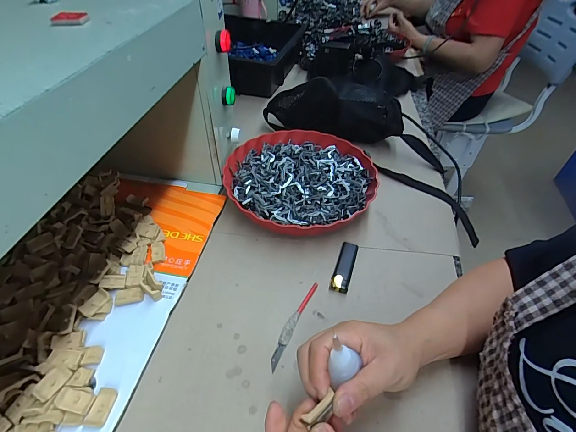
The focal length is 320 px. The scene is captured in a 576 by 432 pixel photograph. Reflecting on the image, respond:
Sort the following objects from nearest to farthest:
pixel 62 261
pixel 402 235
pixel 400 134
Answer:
pixel 62 261, pixel 402 235, pixel 400 134

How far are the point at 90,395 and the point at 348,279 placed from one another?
31.0 cm

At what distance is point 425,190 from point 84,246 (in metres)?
0.547

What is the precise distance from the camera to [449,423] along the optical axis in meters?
0.316

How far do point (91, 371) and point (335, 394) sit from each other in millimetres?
257

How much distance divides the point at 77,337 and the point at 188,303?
4.69 inches

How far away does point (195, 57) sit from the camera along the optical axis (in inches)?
15.35

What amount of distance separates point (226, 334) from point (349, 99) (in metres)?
0.475

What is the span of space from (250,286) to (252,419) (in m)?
0.156

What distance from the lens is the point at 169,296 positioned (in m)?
0.399

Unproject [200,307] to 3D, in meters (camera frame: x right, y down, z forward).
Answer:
(-0.109, 0.113, 0.399)

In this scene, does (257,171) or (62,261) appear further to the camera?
(257,171)

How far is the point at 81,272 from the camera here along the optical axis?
41.0 centimetres

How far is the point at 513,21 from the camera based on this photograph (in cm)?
102.3

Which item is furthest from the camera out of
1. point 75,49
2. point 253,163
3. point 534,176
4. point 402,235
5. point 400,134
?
point 534,176

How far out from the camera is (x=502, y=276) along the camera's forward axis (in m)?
0.361

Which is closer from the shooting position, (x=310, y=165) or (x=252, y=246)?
(x=252, y=246)

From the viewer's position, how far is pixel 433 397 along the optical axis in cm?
33.4

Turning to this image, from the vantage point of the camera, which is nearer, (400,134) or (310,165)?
(310,165)

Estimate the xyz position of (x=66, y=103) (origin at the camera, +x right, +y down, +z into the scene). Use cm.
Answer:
(-14.4, -7.3, 21.0)

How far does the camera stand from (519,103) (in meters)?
1.294

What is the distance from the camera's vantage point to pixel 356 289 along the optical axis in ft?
1.392

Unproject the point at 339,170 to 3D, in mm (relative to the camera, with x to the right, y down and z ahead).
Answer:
(90, -80, 567)
